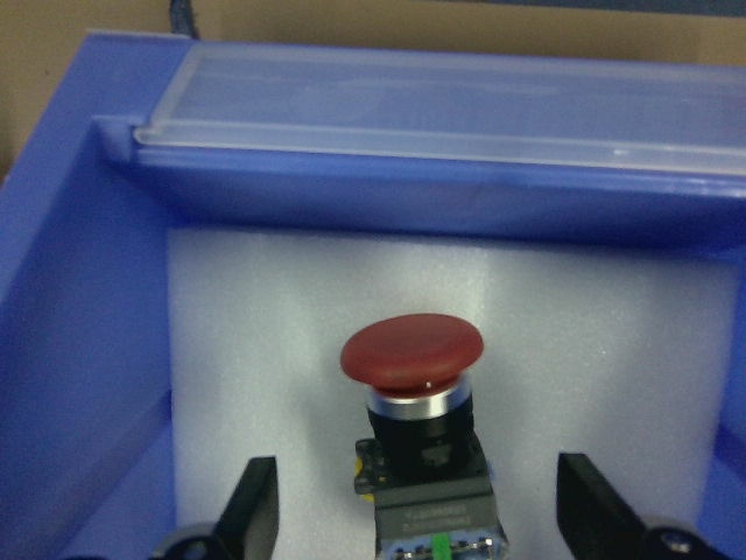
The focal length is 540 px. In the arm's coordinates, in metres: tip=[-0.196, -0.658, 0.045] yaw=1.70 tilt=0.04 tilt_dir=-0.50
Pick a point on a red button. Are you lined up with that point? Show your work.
Red button: at (408, 355)
Spot straight below the gripper: (415, 475)
Error right in the picture ~ -0.002 m
Error up in the picture ~ 0.040 m
Picture right, in the arm's axes = (cos(yaw), sin(yaw)) = (cos(1.70), sin(1.70)) = (-0.129, 0.992)
Picture up, in the arm's axes = (-sin(yaw), cos(yaw)) = (-0.992, -0.129)
Move = error right * picture right + error up * picture up = -0.002 * (-0.129, 0.992) + 0.040 * (-0.992, -0.129) = (-0.039, -0.007) m
New position = tip + move = (-0.196, -0.658) + (-0.039, -0.007) = (-0.235, -0.665) m
Length of the move = sqrt((-0.039)**2 + (-0.007)**2) = 0.040 m
Lined up (within 0.02 m)? 0.040 >= 0.02, so no
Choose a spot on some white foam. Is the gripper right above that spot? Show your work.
White foam: at (602, 364)
Spot straight below the gripper: (415, 475)
Error right in the picture ~ 0.059 m
Error up in the picture ~ 0.028 m
Picture right, in the arm's axes = (cos(yaw), sin(yaw)) = (cos(1.70), sin(1.70)) = (-0.129, 0.992)
Picture up, in the arm's axes = (-sin(yaw), cos(yaw)) = (-0.992, -0.129)
Move = error right * picture right + error up * picture up = 0.059 * (-0.129, 0.992) + 0.028 * (-0.992, -0.129) = (-0.035, 0.055) m
New position = tip + move = (-0.196, -0.658) + (-0.035, 0.055) = (-0.231, -0.603) m
Length of the move = sqrt((-0.035)**2 + 0.055**2) = 0.065 m
Lined up (within 0.02 m)? 0.065 >= 0.02, so no
